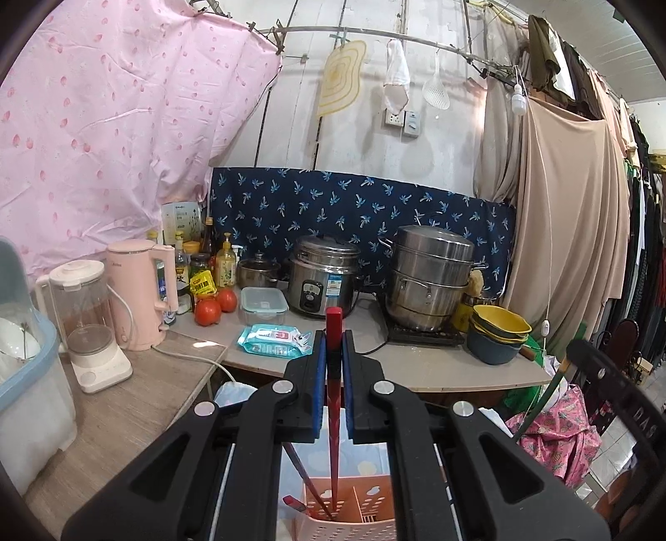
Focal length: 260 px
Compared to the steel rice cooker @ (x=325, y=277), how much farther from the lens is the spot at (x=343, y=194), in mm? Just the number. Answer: 210
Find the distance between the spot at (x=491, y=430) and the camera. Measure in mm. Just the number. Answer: 47
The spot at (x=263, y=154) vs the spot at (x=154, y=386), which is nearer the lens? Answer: spot at (x=154, y=386)
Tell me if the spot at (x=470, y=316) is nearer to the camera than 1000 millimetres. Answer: Yes
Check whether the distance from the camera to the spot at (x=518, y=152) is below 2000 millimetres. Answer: Yes
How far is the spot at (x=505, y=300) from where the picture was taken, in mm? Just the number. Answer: 991
